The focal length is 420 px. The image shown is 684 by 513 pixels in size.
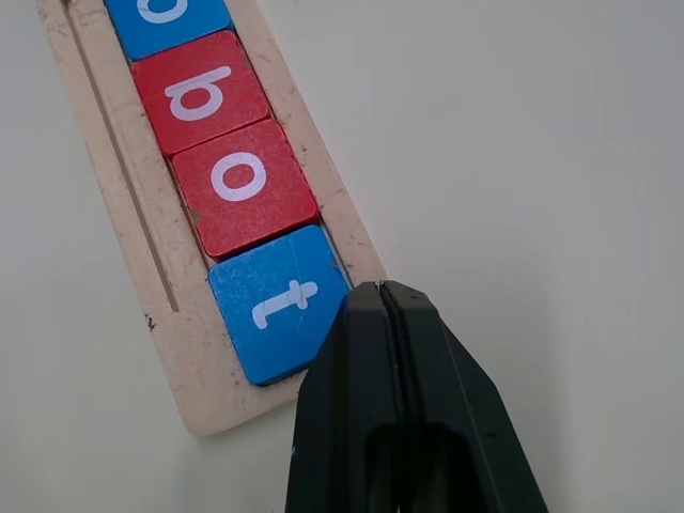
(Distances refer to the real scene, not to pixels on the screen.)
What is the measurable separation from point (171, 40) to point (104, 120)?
0.111 feet

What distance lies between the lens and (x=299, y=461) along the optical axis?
60mm

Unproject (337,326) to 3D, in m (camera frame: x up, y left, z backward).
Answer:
(-0.013, 0.000, -0.079)

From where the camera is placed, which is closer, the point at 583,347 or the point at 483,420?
the point at 483,420

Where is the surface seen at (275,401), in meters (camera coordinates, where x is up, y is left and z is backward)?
(-0.035, 0.015, -0.101)

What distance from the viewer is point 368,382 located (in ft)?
0.211

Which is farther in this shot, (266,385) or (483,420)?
(266,385)

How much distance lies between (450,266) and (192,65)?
10.4 centimetres

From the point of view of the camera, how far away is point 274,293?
0.108m

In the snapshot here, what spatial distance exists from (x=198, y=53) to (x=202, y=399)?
105mm

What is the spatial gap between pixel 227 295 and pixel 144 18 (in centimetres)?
9.9

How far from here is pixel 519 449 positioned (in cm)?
6.1

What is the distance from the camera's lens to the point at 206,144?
0.405 ft

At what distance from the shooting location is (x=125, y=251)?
0.118 metres

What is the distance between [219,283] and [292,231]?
0.024 metres

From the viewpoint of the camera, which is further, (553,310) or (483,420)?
(553,310)

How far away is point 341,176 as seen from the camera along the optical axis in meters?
0.138

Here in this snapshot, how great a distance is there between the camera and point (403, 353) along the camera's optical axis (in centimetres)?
6.9

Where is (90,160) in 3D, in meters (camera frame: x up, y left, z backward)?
(0.030, 0.076, -0.130)

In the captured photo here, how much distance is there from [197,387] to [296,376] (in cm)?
2.7

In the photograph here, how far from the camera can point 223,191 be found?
0.118m
